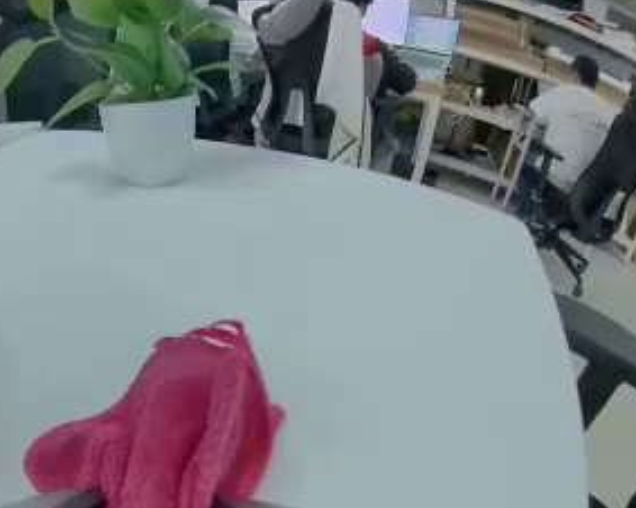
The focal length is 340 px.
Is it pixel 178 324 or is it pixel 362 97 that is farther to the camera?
pixel 362 97

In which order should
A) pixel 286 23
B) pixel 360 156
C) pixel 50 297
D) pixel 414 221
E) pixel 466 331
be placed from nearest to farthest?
1. pixel 50 297
2. pixel 466 331
3. pixel 414 221
4. pixel 286 23
5. pixel 360 156

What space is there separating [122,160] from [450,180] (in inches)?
120.39

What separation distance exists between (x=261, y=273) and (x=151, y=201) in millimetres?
147

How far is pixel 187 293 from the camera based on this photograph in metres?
0.196

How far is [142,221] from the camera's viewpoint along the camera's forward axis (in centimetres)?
26.1

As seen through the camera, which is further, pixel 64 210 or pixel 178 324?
pixel 64 210

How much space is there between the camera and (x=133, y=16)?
24.1 cm

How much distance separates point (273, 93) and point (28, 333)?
1747 millimetres

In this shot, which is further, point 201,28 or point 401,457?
point 201,28

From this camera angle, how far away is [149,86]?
0.899 feet

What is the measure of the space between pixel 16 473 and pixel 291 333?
0.500 ft

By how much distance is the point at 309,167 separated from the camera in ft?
1.387

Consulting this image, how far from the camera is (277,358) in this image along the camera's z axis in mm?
169

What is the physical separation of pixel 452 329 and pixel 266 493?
15.6 centimetres

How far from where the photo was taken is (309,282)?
0.231 metres

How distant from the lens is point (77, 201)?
0.279m

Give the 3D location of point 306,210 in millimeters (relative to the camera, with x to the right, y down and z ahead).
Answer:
(-9, -39, 321)

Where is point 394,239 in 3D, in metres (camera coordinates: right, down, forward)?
(0.063, -0.012, 0.306)

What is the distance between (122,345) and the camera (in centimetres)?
15.0

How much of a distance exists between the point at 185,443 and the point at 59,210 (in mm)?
288

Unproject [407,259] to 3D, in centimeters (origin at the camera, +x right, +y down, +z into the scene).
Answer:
(6.8, 0.3, 28.2)

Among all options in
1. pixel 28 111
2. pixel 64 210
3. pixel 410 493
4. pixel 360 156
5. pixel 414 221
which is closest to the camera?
pixel 410 493
